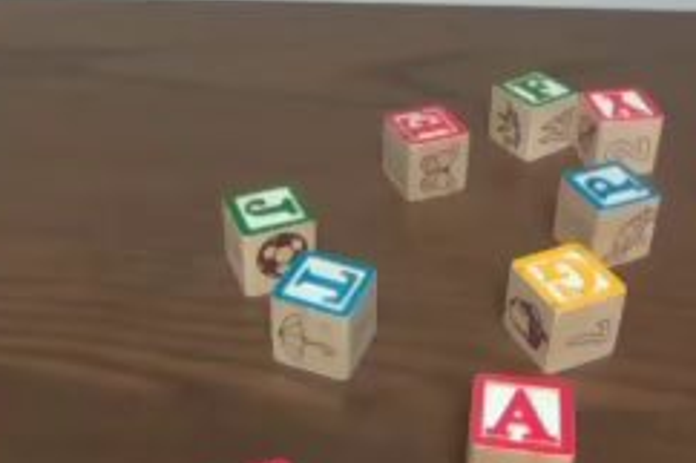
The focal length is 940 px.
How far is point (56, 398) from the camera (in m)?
0.330
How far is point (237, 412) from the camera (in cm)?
32.2
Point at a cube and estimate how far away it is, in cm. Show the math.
Position in the image: (522, 444)
Edges: (470, 445), (576, 452)
Apparent span = √((576 − 470)² + (452 − 445)²) = 106 px
Actual span ≈ 3.0 cm
Depth = focal length × actual span / apparent span = 940 × 3.0 / 106 = 26.6 cm
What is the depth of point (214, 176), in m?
0.448
